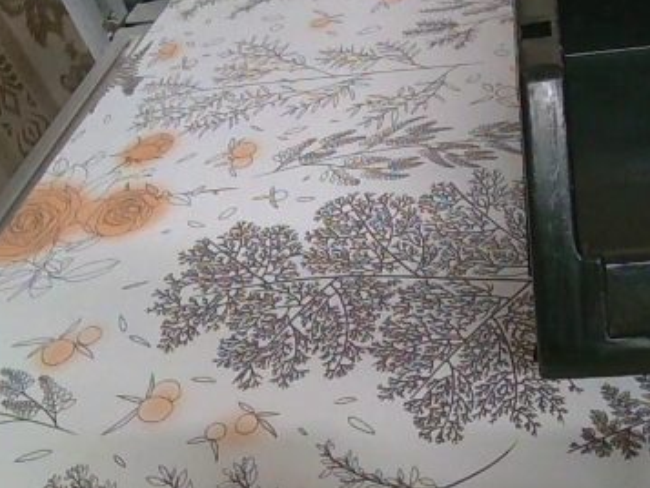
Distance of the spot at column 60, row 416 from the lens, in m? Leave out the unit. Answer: 0.219
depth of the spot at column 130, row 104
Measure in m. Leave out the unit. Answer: 0.344
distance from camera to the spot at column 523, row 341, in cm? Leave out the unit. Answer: 19.5
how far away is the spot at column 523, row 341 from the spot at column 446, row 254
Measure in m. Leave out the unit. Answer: 0.043
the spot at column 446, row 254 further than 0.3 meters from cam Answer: no
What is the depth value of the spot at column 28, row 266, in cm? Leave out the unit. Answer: 27.6
